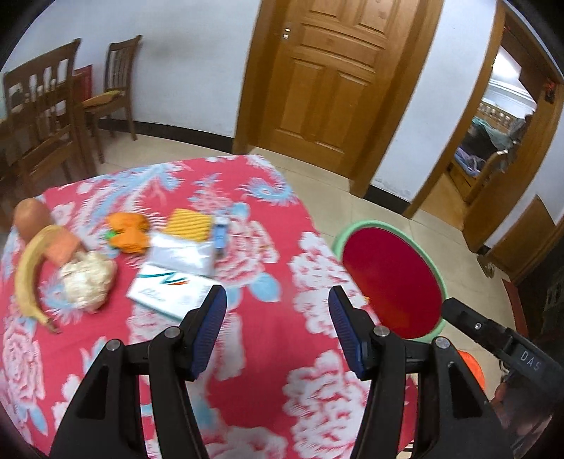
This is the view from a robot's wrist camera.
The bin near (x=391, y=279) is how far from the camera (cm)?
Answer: About 45.2 cm
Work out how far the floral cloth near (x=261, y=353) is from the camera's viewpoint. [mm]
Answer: About 188 mm
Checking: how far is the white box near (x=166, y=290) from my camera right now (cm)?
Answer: About 18.7 cm
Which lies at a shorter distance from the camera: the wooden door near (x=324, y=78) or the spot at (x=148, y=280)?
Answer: The spot at (x=148, y=280)
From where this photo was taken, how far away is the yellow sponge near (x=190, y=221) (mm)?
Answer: About 253 mm
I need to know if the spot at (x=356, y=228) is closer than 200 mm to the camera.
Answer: No
